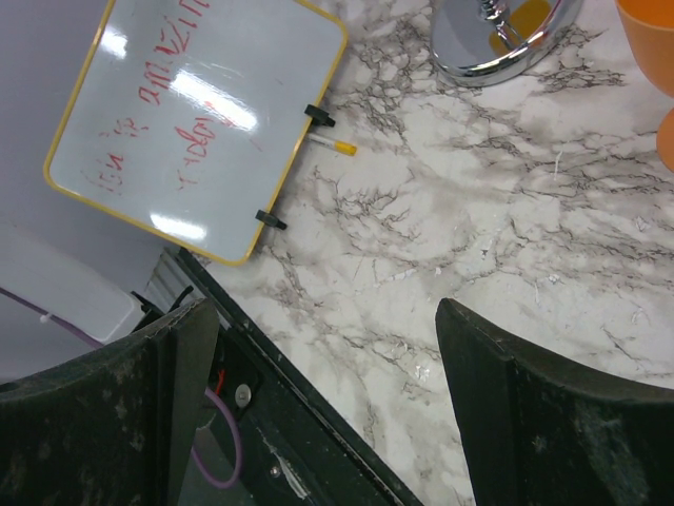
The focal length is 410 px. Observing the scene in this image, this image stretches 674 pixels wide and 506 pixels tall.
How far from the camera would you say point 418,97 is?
461mm

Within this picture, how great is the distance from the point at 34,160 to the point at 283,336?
18.26 inches

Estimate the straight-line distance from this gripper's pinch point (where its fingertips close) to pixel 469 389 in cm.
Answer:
5.8

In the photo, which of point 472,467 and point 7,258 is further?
point 7,258

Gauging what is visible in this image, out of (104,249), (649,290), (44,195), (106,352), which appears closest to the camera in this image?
(106,352)

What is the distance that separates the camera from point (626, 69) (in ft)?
1.066

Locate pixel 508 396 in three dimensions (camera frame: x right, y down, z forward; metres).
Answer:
(0.035, 0.029, 0.085)

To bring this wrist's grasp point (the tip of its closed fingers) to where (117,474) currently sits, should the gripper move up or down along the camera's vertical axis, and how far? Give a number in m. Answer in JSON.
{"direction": "down", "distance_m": 0.025}

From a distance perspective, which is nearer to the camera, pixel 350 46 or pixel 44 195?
pixel 350 46

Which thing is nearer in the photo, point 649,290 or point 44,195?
point 649,290

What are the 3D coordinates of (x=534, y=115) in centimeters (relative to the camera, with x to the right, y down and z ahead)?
(17.3, -12.5, 36.6)

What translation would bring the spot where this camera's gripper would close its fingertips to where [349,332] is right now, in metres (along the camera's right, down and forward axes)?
(0.015, 0.062, 0.292)

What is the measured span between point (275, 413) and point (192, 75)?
42.9 cm

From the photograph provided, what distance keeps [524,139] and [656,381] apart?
0.704 feet

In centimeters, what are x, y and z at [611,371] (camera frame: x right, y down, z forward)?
(18.7, 8.0, 28.2)

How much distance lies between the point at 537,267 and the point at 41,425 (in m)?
0.338

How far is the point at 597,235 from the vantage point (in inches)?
12.14

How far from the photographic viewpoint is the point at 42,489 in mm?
65

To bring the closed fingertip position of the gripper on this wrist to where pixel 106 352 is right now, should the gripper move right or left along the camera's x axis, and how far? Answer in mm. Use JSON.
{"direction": "left", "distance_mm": 48}

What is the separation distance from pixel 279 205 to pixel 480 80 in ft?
0.989

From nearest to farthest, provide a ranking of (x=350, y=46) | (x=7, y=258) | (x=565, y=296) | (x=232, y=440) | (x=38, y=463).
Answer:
(x=38, y=463) → (x=565, y=296) → (x=7, y=258) → (x=232, y=440) → (x=350, y=46)

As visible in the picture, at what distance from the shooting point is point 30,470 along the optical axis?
0.202 feet

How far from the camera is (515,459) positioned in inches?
3.24

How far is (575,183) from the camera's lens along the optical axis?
1.078ft

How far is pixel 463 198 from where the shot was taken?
391mm

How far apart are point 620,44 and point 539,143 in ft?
0.316

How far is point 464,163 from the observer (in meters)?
0.400
